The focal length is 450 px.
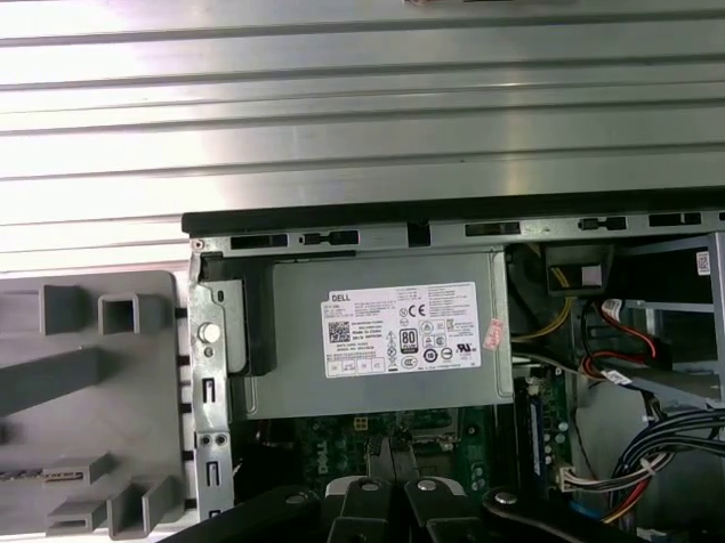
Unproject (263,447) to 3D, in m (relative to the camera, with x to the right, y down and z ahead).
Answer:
(-0.065, 0.116, 0.294)

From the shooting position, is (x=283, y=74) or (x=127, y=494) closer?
(x=127, y=494)

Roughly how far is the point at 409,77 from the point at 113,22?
260 millimetres

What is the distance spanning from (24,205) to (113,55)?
15.0 cm

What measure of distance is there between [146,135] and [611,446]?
0.475 meters

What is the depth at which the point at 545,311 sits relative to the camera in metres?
0.380

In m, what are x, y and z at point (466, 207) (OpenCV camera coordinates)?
(0.050, -0.031, 0.216)

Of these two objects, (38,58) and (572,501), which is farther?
(38,58)

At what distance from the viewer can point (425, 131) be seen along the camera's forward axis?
1.282 ft

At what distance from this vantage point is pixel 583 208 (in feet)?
0.716

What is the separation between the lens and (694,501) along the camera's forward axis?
0.373 metres

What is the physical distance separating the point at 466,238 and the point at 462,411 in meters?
0.195

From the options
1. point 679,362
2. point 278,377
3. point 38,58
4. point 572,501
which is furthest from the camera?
point 38,58

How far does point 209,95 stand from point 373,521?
0.384m

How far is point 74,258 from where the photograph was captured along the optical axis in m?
0.379

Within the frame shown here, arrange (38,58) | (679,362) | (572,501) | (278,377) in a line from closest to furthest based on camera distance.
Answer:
(278,377)
(679,362)
(572,501)
(38,58)

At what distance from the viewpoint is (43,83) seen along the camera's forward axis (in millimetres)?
385

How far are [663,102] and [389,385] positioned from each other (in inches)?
14.53

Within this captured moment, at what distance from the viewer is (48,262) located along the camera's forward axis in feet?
1.240

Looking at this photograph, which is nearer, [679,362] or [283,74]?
[679,362]

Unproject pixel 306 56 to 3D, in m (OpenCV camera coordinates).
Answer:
(-0.048, -0.186, 0.391)

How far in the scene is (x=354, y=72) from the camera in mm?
392

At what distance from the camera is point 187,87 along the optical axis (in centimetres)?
38.8
